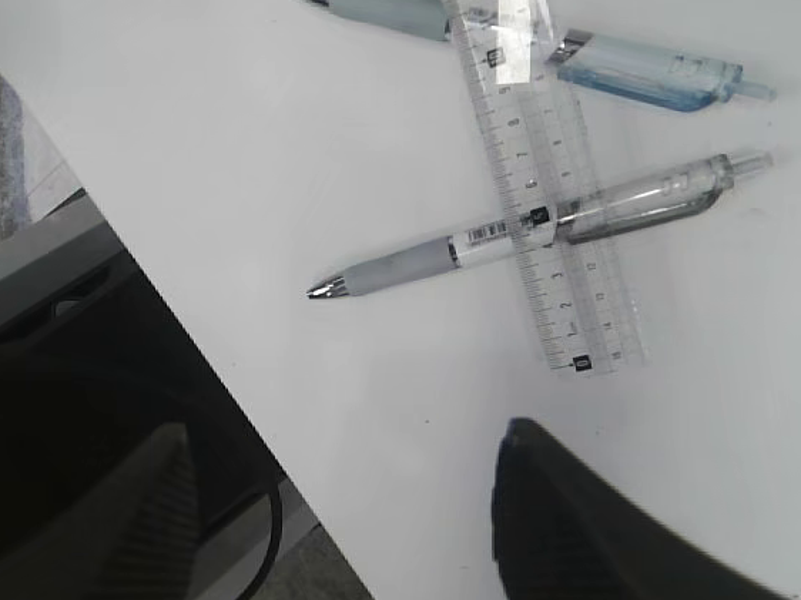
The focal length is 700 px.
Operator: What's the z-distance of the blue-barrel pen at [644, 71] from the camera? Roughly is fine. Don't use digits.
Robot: eight inches
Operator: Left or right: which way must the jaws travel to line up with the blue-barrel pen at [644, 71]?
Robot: right
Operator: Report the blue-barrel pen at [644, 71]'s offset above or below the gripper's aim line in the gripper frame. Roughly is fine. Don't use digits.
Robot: up: two inches
